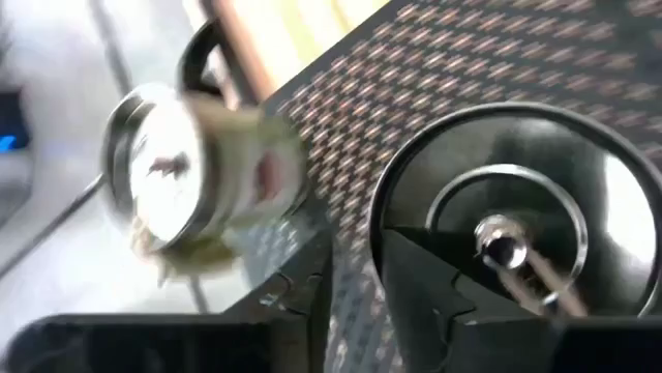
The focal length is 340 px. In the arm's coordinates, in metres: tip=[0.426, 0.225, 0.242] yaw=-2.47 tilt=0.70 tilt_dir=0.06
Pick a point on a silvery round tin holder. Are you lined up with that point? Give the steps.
Silvery round tin holder: at (497, 208)
Where the gripper would land if lowered vertically: (441, 230)
Error right in the image ≈ 0.033 m
Error up in the image ≈ 0.013 m
Image right, in the arm's axes = (cos(yaw), sin(yaw)) = (cos(-2.47), sin(-2.47)) = (-0.783, -0.622)
Image up, in the arm's axes = (-sin(yaw), cos(yaw)) = (0.622, -0.783)
Move = error right × image right + error up × image up = 0.033 × (-0.783, -0.622) + 0.013 × (0.622, -0.783) = (-0.018, -0.031) m
New position = tip + move = (0.426, 0.225) + (-0.018, -0.031) = (0.408, 0.194) m
Length of the move = √((-0.018)² + (-0.031)²) = 0.036 m
Lined up (within 0.02 m)? 0.036 ≥ 0.02, so no
